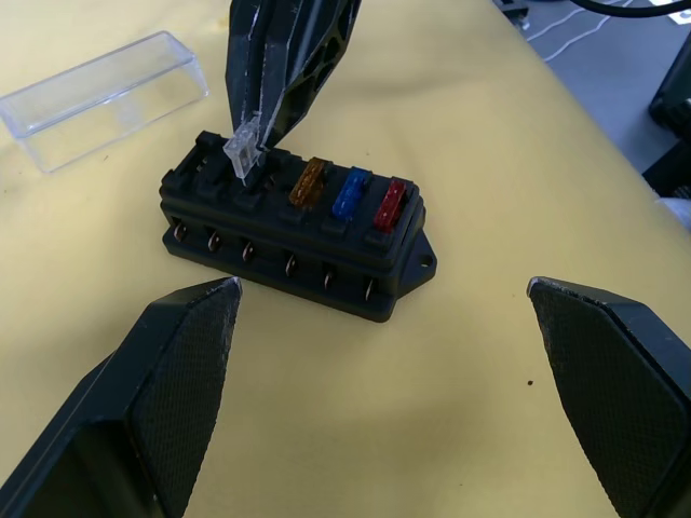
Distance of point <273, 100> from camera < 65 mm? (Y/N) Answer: N
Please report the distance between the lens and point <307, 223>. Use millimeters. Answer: I'd estimate 149 mm.
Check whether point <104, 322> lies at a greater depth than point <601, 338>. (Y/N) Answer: Y
